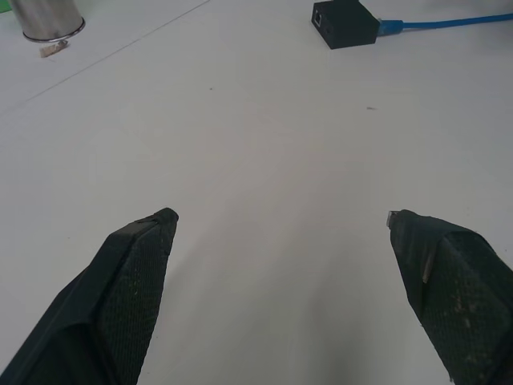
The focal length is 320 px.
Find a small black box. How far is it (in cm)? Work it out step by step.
Pixel: (345, 23)
Edges: (316, 27), (375, 18)
Span in the image = √((375 − 316)² + (27 − 18)²) = 60 px
Physical span ≈ 5.4 cm
Distance from the camera = focal length × physical span ÷ span in the image = 320 × 5.4 ÷ 60 = 28.8 cm
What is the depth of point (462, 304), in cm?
6.5
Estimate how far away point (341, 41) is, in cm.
28.3
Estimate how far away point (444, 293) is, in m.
0.07
